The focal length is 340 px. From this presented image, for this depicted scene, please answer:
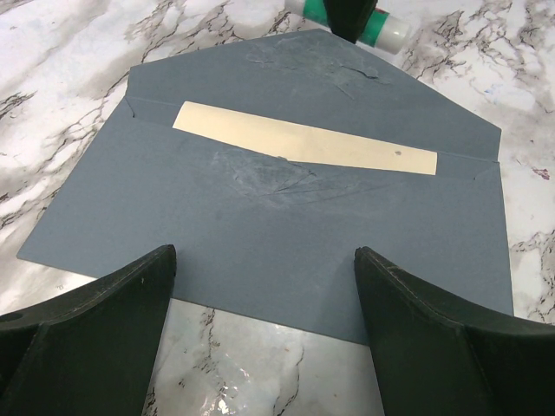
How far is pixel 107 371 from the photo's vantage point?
0.089 metres

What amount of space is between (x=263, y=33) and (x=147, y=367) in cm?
22.4

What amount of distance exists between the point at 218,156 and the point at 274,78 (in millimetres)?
56

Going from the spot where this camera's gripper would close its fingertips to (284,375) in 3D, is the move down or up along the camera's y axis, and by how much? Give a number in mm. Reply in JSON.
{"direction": "down", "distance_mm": 44}

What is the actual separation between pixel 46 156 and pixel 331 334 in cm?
17.7

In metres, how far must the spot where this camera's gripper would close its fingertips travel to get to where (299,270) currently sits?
0.017

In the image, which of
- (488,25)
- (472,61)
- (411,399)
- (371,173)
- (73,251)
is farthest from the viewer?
(488,25)

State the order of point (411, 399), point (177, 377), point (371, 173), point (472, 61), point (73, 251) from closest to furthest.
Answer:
point (411, 399)
point (177, 377)
point (73, 251)
point (371, 173)
point (472, 61)

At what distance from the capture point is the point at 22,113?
0.662 feet

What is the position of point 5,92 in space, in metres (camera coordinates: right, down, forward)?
(-0.172, -0.076, 0.211)

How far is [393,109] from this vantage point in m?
0.185

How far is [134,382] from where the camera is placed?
106mm

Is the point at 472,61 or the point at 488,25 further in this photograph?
the point at 488,25

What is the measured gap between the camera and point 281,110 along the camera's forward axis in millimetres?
192

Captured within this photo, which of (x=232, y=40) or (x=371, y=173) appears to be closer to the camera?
(x=371, y=173)

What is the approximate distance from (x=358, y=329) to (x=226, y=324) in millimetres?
54

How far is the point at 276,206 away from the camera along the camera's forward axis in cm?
16.6

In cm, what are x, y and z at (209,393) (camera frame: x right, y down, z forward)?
(-2.7, 6.8, 12.7)

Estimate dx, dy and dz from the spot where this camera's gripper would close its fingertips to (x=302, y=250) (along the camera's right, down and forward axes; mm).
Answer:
(17, -2, 6)

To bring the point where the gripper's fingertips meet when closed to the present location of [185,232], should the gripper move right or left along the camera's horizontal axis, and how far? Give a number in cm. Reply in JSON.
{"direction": "left", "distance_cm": 3.8}

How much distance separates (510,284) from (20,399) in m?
0.171

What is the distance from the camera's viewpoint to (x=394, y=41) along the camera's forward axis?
19.1 cm

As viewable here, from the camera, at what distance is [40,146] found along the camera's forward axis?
0.189 metres

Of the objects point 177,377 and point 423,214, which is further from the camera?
point 423,214

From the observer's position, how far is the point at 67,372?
0.237 ft

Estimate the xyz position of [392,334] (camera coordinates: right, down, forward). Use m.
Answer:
(0.034, 0.037, 0.102)

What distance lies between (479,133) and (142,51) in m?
0.219
